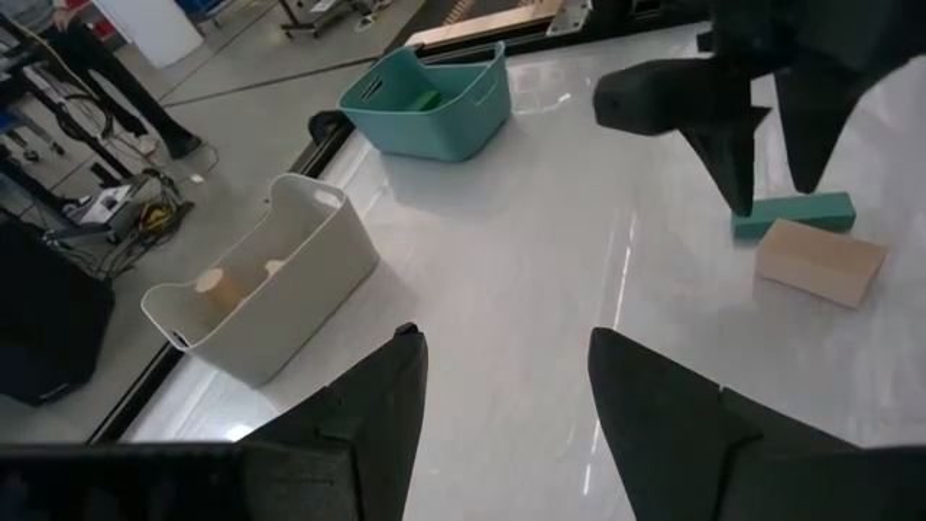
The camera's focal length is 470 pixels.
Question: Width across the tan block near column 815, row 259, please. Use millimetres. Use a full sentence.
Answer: In reality, the tan block near column 815, row 259 is 39 millimetres wide.

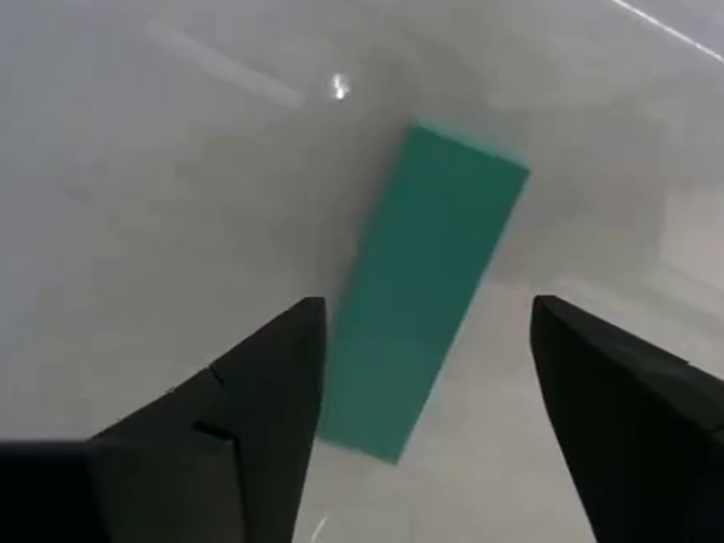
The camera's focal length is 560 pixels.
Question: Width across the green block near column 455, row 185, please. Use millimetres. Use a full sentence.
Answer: In reality, the green block near column 455, row 185 is 25 millimetres wide.

